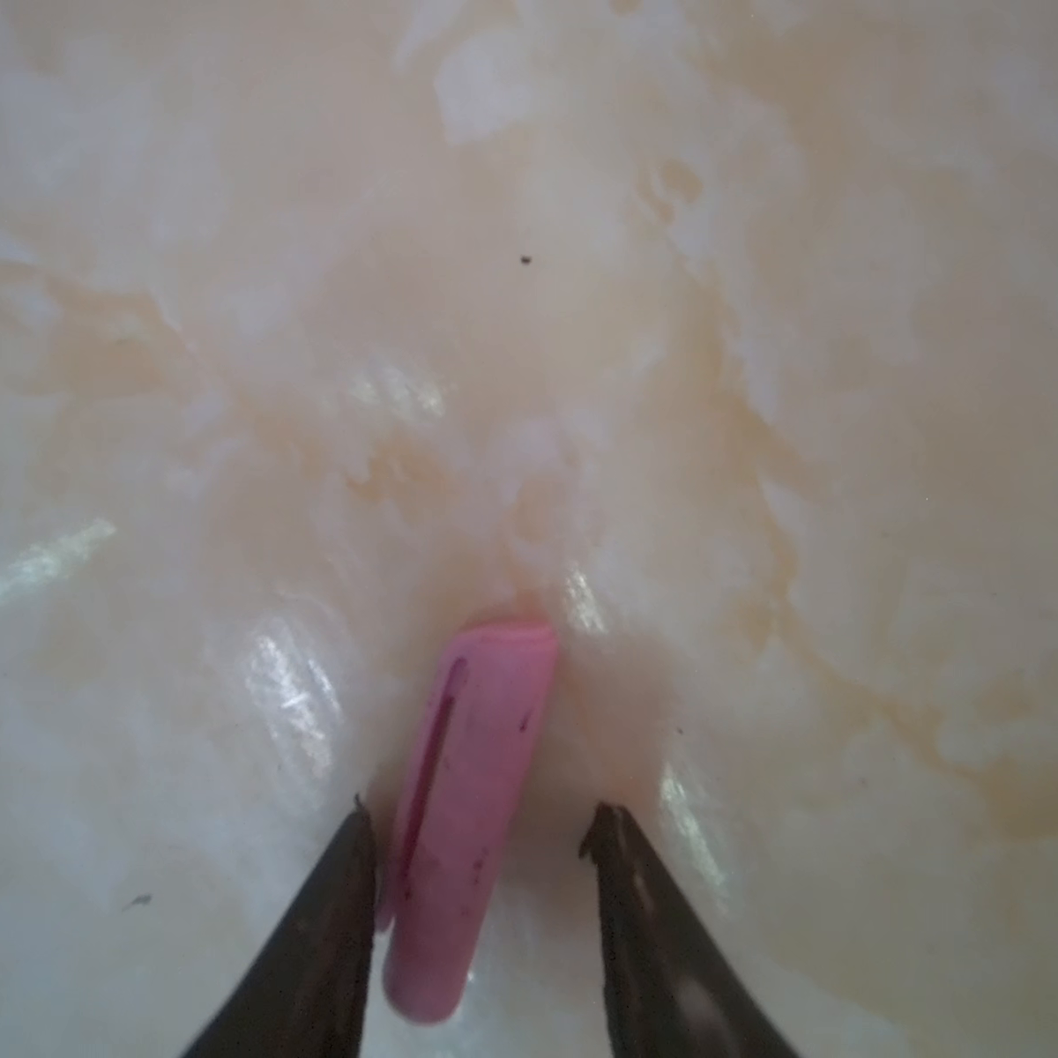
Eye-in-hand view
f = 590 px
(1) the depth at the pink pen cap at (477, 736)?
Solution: Around 0.09 m.
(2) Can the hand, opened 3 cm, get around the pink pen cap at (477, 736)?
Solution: Yes
